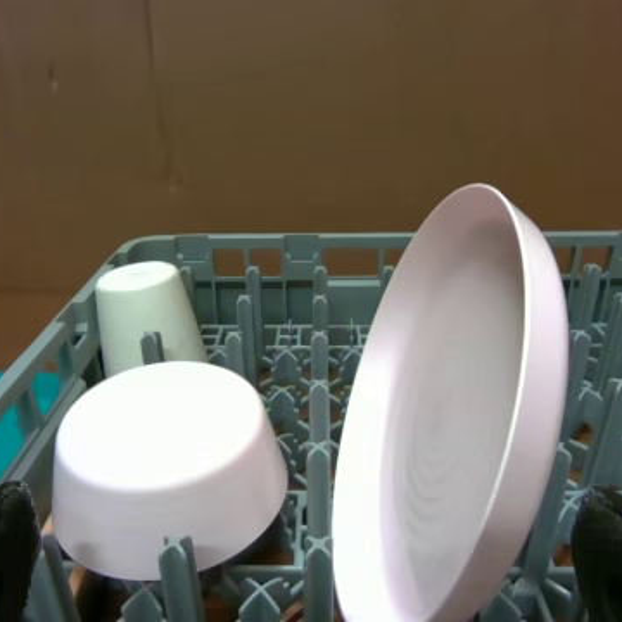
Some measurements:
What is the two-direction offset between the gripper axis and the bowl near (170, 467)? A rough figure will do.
6cm to the left / 9cm down
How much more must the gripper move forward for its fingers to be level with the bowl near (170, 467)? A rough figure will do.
11cm
